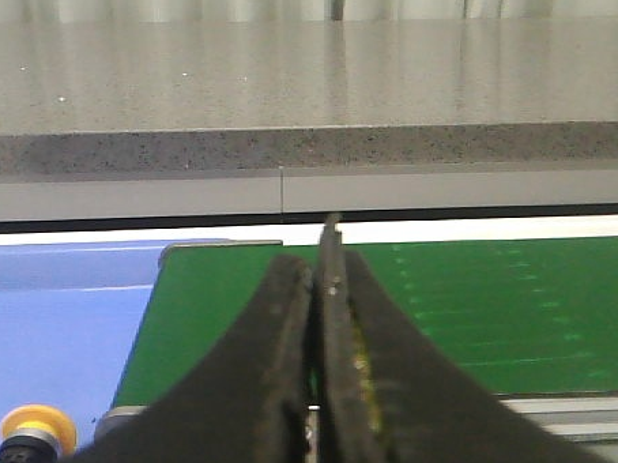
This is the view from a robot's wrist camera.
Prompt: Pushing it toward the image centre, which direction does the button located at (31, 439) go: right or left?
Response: right

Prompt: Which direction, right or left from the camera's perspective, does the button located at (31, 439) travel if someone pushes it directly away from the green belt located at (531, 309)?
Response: left

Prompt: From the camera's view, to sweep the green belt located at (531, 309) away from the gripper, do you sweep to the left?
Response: no

